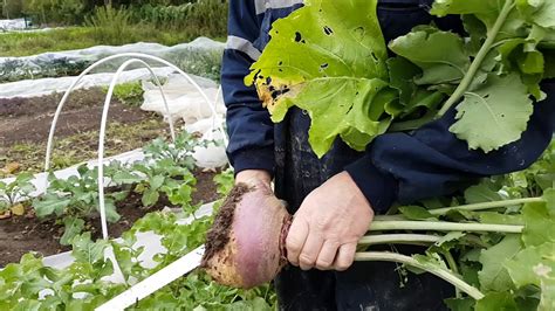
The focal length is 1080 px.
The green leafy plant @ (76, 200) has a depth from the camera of 3.1 m.
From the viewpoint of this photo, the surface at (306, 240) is 1.4 m away.
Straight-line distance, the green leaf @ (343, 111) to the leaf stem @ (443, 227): 0.2 m.
